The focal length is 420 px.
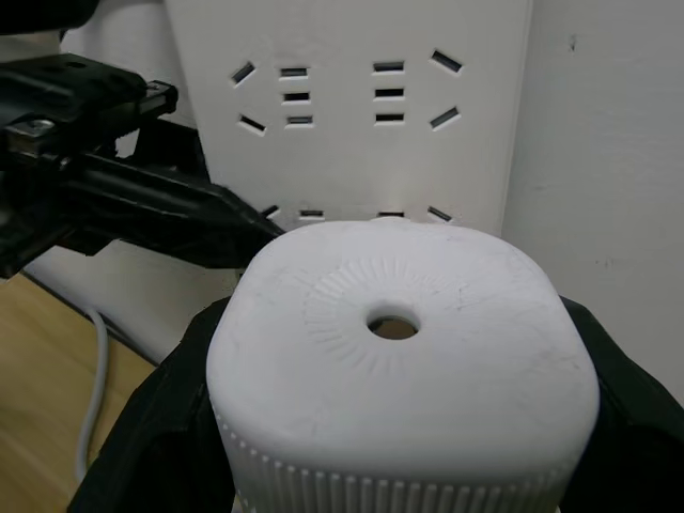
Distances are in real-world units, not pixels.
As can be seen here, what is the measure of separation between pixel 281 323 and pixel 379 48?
0.254ft

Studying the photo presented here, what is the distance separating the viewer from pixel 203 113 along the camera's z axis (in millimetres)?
121

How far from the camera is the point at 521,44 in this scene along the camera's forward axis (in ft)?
0.323

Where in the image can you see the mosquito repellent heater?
[401,354]

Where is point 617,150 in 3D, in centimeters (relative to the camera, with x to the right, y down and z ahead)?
(7.7, -2.9, 11.5)

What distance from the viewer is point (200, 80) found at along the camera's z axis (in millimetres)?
117

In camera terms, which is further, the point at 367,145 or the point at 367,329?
the point at 367,145

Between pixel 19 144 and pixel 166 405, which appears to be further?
pixel 19 144

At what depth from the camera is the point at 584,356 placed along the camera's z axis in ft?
0.208

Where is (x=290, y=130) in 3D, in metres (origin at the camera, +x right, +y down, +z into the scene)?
(-0.015, -0.036, 0.121)

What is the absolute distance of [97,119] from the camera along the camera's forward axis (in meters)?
0.127

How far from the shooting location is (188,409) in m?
0.061

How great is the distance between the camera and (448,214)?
12.8 centimetres

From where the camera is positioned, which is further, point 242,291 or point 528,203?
point 528,203

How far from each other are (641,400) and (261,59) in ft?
0.369

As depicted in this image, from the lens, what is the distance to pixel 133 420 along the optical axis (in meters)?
0.060

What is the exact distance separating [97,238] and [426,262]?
11.2 cm
